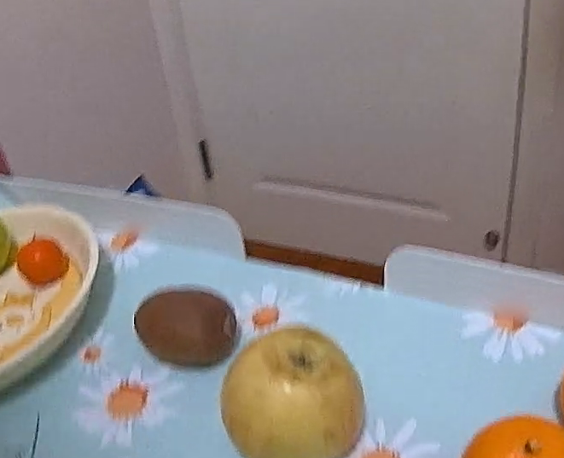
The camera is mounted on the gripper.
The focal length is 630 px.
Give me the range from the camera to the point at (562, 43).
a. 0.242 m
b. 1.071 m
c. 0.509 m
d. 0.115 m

b

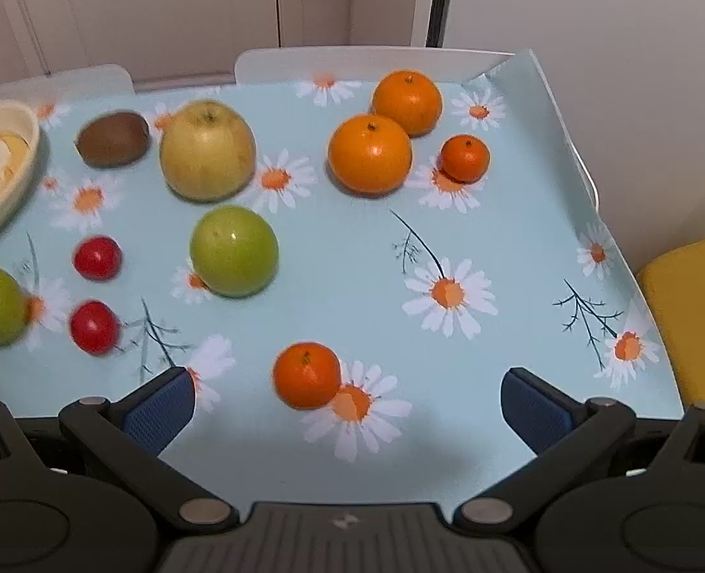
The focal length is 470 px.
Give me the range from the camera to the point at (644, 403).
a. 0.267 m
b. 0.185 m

a

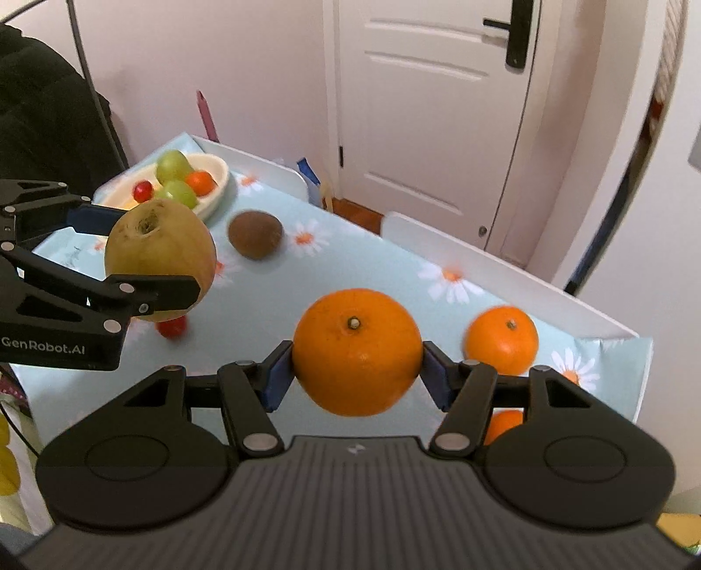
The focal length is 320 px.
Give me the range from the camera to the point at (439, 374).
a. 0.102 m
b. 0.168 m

a

